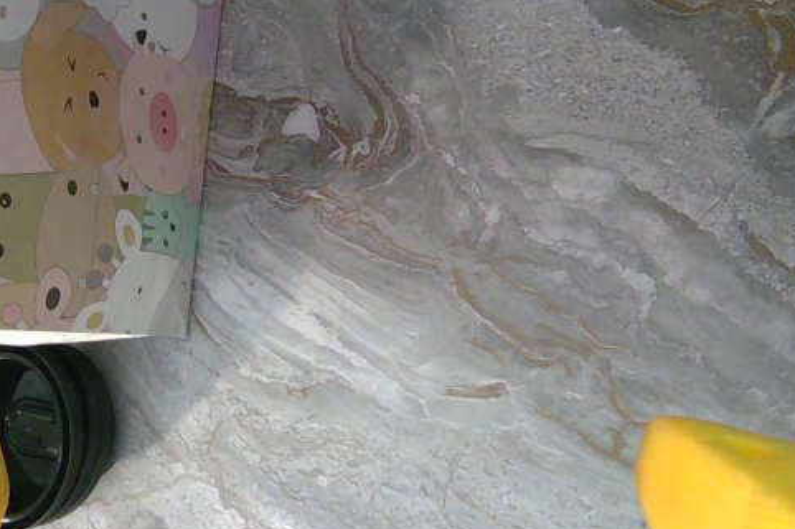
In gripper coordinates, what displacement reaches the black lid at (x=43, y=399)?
left: 5.4 in; down: 6.1 in; forward: 7.3 in
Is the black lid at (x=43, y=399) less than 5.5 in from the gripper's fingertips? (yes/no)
no
